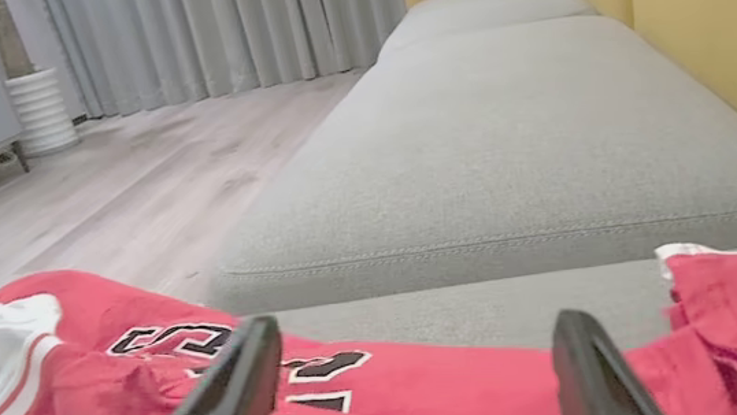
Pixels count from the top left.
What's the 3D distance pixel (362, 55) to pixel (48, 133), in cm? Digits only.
158.2

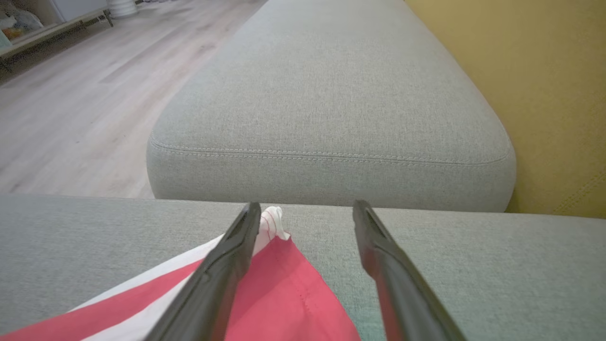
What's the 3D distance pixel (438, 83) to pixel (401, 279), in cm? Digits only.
40.2

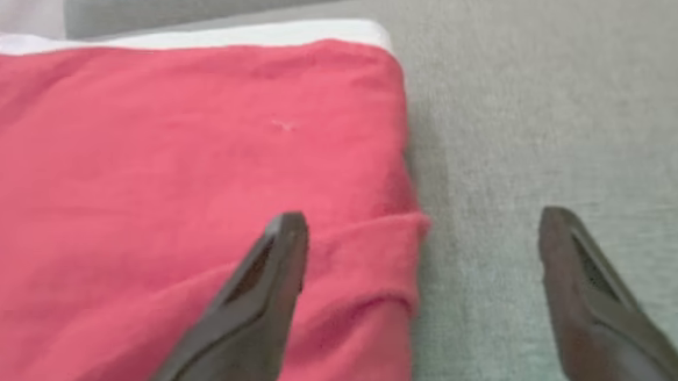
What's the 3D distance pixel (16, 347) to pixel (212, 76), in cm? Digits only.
9.2

